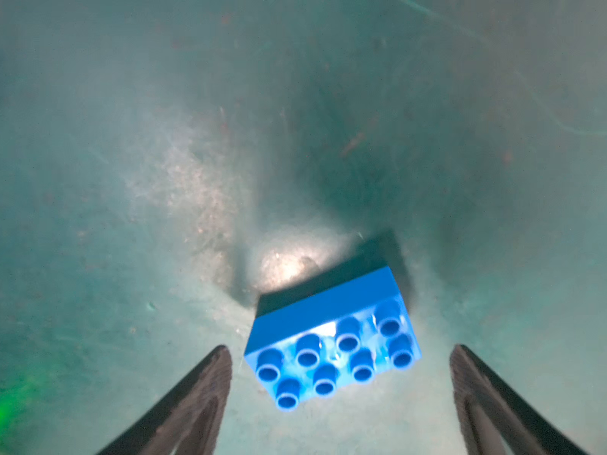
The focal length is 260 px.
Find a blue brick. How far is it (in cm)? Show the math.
Position in the image: (321, 345)
Edge pixels: (255, 373), (407, 313)
Span in pixels = sqrt((407 - 255)**2 + (373 - 313)**2) = 163 px
Real span ~ 5.9 cm
Distance = focal length * real span / span in pixels = 260 * 5.9 / 163 = 9.4 cm
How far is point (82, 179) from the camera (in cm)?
8.8
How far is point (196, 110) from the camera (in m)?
0.08
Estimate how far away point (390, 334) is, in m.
0.09
